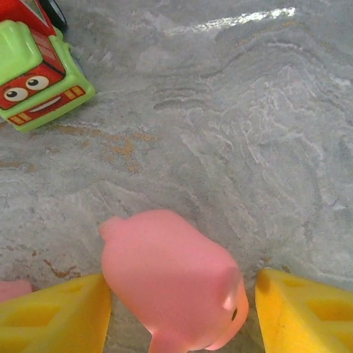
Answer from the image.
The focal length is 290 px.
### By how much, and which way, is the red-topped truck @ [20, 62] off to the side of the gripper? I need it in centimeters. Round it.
left 4 cm

